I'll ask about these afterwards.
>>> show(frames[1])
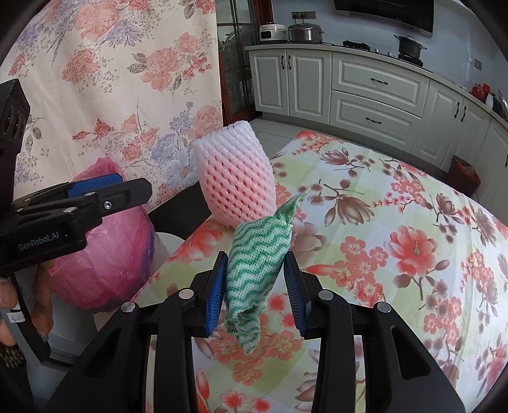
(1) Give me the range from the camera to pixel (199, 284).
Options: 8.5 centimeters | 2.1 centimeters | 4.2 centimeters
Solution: 8.5 centimeters
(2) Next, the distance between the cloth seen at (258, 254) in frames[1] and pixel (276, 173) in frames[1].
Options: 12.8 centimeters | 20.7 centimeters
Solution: 20.7 centimeters
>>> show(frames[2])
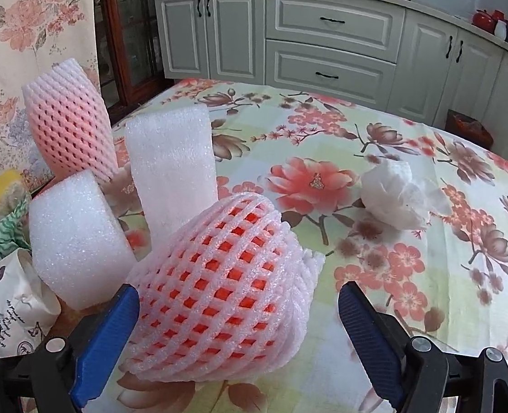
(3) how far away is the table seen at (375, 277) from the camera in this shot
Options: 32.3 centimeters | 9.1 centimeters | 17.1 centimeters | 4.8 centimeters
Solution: 17.1 centimeters
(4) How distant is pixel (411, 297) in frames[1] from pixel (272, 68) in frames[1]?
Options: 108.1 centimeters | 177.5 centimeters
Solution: 177.5 centimeters
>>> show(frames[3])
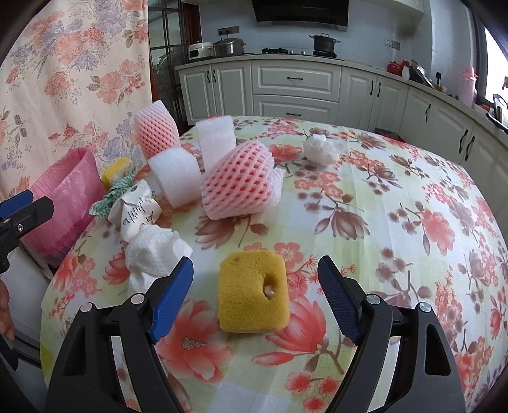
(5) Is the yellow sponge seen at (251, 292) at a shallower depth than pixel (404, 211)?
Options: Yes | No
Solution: Yes
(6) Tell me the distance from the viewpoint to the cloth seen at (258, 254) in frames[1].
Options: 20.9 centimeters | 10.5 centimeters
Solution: 10.5 centimeters
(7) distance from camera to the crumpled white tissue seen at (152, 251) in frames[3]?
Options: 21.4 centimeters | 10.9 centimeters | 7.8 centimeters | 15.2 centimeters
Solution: 15.2 centimeters
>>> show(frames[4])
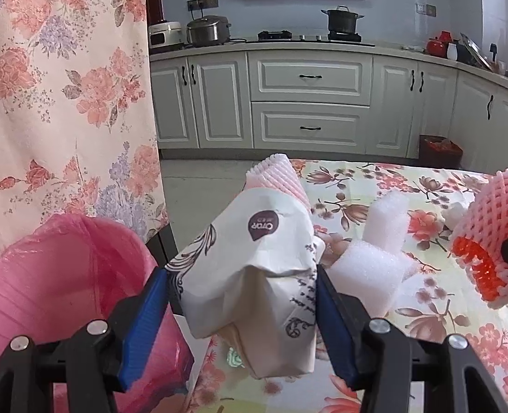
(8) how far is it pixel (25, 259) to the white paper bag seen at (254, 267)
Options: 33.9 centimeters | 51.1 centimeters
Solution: 33.9 centimeters
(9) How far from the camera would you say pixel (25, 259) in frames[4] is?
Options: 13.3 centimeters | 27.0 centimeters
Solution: 27.0 centimeters
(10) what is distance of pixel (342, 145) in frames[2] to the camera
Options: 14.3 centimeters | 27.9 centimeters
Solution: 27.9 centimeters
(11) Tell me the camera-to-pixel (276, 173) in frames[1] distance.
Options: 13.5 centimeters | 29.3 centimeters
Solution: 29.3 centimeters
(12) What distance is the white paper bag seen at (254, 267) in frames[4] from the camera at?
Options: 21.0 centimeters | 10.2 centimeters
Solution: 10.2 centimeters
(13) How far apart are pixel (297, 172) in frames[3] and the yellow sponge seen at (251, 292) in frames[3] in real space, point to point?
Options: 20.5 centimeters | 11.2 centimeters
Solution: 20.5 centimeters
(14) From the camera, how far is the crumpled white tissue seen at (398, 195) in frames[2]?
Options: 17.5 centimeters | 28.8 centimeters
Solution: 17.5 centimeters
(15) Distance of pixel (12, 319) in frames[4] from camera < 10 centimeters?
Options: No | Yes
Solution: No
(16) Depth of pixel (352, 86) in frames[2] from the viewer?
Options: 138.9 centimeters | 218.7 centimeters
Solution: 138.9 centimeters
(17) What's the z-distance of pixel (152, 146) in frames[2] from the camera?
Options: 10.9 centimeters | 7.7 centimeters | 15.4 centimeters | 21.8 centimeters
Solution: 15.4 centimeters
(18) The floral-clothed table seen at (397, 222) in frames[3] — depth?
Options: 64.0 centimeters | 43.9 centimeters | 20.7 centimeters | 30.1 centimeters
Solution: 20.7 centimeters
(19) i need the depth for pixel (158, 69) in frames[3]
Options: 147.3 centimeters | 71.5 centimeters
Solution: 147.3 centimeters
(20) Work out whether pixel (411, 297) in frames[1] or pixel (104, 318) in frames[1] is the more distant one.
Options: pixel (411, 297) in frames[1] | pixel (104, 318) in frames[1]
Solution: pixel (104, 318) in frames[1]
